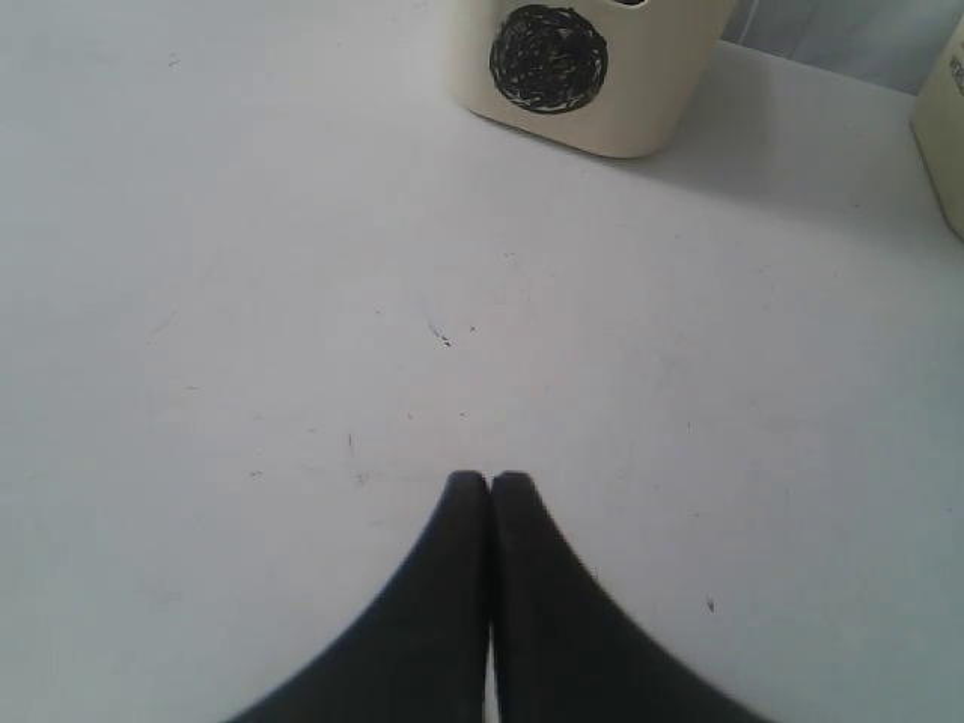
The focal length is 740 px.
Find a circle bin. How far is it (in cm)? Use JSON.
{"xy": [580, 62], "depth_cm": 42.3}
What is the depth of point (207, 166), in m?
0.378
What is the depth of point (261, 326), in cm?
30.7
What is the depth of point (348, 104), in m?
0.453
